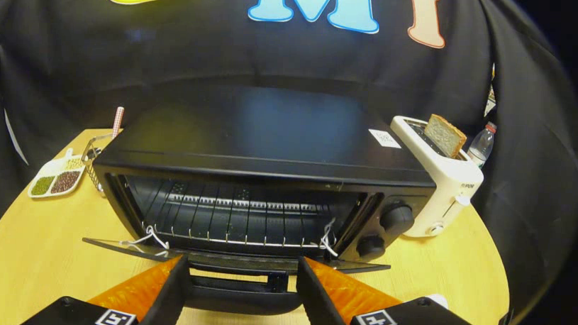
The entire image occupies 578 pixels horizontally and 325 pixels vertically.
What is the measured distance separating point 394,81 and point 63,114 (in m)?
1.06

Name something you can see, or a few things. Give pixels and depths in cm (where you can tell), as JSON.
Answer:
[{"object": "wire rack", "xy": [236, 221]}, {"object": "clear plastic bottle", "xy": [481, 145]}, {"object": "white pop-up toaster", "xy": [445, 182], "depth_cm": 29.5}, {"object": "pale wooden table", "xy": [23, 257]}, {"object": "black metal toaster oven", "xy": [257, 193]}]

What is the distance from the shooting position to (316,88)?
24.96 inches

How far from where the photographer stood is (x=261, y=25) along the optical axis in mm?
501

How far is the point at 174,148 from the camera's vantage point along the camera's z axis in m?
0.18

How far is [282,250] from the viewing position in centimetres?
27.0

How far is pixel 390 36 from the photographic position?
56.7 centimetres

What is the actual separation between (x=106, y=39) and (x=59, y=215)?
0.52 metres

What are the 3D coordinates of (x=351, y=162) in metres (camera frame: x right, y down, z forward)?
(0.055, 0.000, 0.200)

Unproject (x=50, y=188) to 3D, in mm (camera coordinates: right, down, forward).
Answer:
(-488, 55, 287)

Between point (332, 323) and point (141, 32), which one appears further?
point (141, 32)

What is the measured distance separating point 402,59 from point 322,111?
1.813 feet

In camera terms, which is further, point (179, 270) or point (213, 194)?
point (213, 194)

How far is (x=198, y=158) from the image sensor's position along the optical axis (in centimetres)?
17.6

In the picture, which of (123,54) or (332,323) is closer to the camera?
(332,323)

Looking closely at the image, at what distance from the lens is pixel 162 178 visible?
16.6 centimetres

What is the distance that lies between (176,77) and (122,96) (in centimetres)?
17.4

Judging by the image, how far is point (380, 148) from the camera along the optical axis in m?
0.23
